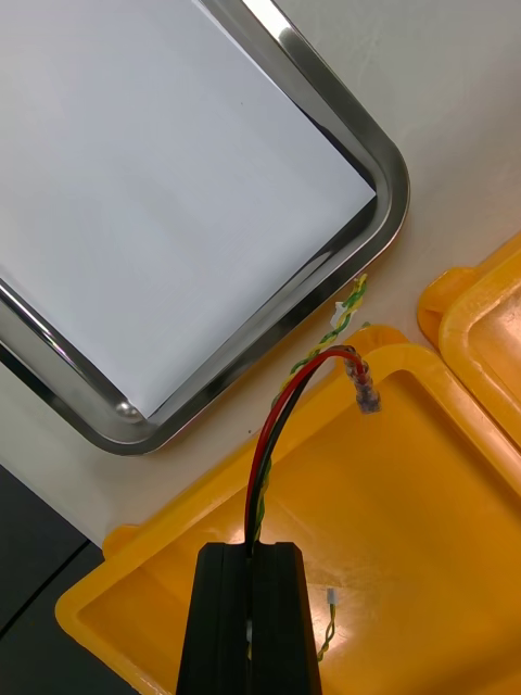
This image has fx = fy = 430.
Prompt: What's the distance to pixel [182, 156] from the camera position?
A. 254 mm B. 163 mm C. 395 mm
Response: A.

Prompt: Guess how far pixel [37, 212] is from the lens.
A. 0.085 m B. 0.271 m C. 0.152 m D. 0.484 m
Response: B.

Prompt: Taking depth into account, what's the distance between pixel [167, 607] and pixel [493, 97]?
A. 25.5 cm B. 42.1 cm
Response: B.

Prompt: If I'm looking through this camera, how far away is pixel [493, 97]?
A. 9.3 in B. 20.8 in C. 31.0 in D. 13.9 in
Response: A.

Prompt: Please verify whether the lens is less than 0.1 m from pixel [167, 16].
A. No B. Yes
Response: A.

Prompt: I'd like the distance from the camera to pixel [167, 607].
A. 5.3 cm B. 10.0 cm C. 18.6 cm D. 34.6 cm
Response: D.

